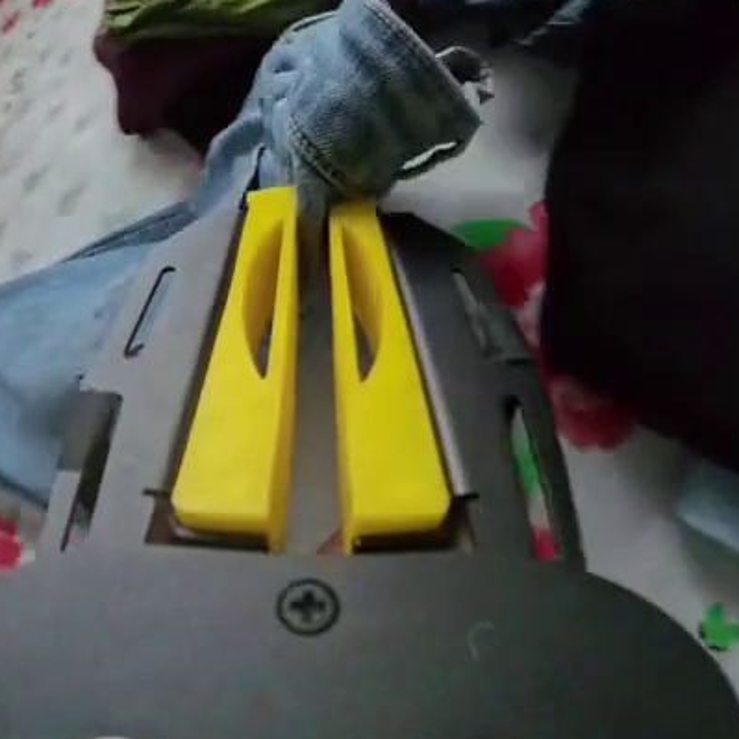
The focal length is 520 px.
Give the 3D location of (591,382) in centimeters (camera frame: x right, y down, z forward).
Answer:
(13.8, 1.4, 31.9)

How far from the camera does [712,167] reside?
0.243 m

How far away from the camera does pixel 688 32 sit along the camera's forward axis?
257 mm

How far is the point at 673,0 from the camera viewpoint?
23.9 centimetres

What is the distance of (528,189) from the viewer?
14.50 inches

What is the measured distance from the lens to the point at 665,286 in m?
0.254

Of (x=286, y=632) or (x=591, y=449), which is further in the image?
(x=591, y=449)

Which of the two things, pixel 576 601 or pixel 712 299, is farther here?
pixel 712 299

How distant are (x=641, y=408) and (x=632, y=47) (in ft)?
0.732

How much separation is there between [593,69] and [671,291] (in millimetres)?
165

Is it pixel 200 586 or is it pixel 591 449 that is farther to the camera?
pixel 591 449

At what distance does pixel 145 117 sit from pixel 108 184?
0.106m

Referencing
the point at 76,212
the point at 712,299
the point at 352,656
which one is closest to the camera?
the point at 352,656

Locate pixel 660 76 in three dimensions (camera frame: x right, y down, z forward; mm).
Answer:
(196, -170, 274)

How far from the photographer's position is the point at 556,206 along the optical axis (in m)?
0.324

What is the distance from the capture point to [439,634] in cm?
5.4

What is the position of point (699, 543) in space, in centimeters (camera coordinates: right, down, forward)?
(20.3, 12.0, 29.5)

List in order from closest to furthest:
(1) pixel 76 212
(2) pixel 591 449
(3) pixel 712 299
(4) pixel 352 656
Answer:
(4) pixel 352 656 < (3) pixel 712 299 < (2) pixel 591 449 < (1) pixel 76 212

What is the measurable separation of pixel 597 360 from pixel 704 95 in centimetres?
17.1

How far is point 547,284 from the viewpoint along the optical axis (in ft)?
1.128

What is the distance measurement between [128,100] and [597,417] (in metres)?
0.516

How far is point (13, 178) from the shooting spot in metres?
0.616

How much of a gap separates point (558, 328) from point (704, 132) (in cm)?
14.7
